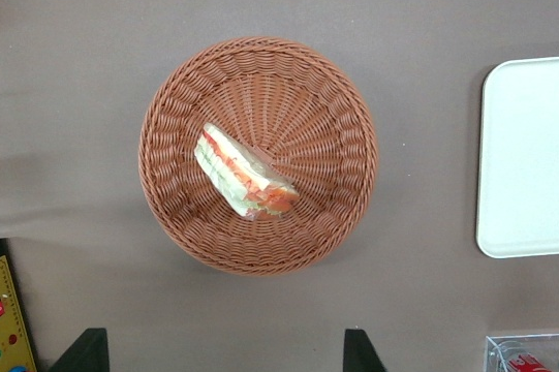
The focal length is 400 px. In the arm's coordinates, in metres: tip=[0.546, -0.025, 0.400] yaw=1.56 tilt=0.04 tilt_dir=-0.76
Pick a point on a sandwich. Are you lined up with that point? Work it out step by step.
Sandwich: pixel (245, 173)
Where the gripper would land: (253, 206)
Gap right in the image ≈ -0.008 m
Gap up in the image ≈ 0.034 m
Image right, in the arm's axes = (cos(yaw), sin(yaw)) = (cos(1.56), sin(1.56)) = (0.011, 1.000)
Image up, in the arm's axes = (-sin(yaw), cos(yaw)) = (-1.000, 0.011)
Move = gap right · image right + gap up · image up = -0.008 · (0.011, 1.000) + 0.034 · (-1.000, 0.011) = (-0.034, -0.008) m
Target = tip + move = (0.546, -0.025) + (-0.034, -0.008) = (0.512, -0.033) m
Distance to move = √((-0.034)² + (-0.008)²) = 0.035 m
Lined up (within 0.02 m)? 0.035 ≥ 0.02, so no
